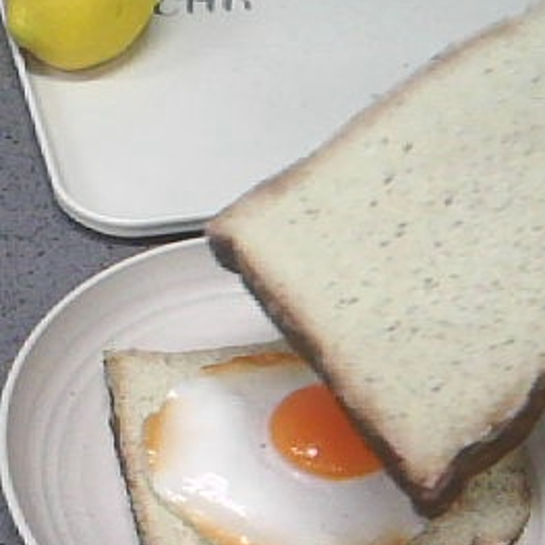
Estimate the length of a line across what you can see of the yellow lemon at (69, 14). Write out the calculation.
Actual span ~ 7.0 cm
Opposite edges: (7, 14), (150, 14)
Span in the image = 150 - 7 = 143 px
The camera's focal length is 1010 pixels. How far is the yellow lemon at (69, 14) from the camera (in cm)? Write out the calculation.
Depth = focal length * actual span / span in the image = 1010 * 7.0 / 143 = 49.4 cm
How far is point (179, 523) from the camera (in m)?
0.316
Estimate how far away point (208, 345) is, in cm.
38.7
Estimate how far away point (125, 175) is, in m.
0.459
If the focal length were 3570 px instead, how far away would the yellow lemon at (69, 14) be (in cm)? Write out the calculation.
Depth = focal length * actual span / span in the image = 3570 * 7.0 / 143 = 174.8 cm
